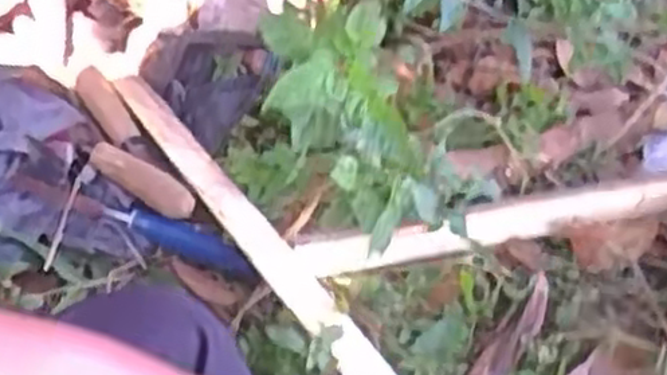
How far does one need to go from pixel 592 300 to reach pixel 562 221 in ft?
0.23

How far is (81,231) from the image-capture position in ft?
2.27

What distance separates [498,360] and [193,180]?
0.26 metres

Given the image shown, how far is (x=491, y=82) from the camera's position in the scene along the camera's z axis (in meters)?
0.89

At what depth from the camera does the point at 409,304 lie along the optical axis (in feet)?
2.37

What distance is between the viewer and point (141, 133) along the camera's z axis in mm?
767

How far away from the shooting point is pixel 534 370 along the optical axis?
0.68m

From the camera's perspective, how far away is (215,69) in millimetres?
799

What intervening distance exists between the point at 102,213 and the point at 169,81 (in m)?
0.14

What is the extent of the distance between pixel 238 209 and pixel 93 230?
105 millimetres

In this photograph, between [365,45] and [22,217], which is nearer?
[365,45]

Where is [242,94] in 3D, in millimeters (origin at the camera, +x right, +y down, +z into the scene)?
(-73, -73, 774)

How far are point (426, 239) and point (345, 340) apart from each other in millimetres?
129

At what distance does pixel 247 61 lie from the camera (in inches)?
31.44

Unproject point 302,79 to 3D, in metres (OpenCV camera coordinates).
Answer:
(-0.018, -0.061, 0.559)

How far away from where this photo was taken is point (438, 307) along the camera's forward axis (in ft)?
2.36

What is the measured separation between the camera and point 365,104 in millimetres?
571

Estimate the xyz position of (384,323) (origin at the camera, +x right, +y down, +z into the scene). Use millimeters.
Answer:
(38, 102, 717)

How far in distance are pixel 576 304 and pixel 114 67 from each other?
0.43 m
